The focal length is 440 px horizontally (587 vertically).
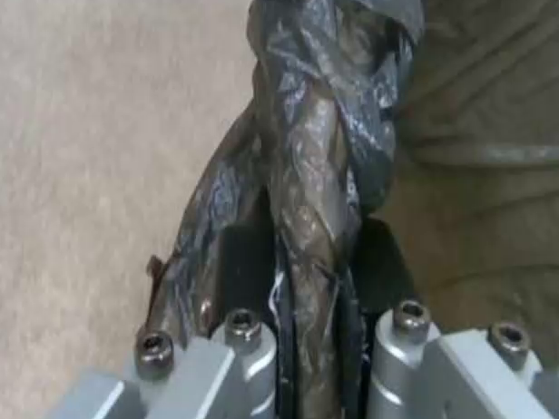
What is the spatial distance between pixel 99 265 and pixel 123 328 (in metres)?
0.038

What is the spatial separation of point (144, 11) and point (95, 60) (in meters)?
0.058

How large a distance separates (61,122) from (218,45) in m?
0.150

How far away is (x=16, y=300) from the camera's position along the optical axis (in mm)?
270

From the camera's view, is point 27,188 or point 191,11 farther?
point 191,11

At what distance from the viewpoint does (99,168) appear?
31.7 cm

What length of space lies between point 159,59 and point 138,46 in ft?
0.060

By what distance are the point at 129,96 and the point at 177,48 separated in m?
0.058

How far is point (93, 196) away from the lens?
0.310 metres

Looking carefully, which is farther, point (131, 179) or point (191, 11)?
point (191, 11)

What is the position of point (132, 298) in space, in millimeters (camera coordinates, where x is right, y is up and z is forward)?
(-105, -48, 306)

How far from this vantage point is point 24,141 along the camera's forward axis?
296mm

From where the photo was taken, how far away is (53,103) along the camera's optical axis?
31.3cm

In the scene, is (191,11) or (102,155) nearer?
(102,155)

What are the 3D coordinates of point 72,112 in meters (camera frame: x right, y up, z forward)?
(-0.154, 0.054, 0.318)

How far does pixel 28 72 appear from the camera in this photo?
0.310 metres

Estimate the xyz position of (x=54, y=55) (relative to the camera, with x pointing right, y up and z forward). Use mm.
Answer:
(-170, 88, 322)

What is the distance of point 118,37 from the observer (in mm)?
351

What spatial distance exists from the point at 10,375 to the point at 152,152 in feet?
0.504

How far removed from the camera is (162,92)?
35.9 cm

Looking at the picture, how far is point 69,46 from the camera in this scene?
1.082ft
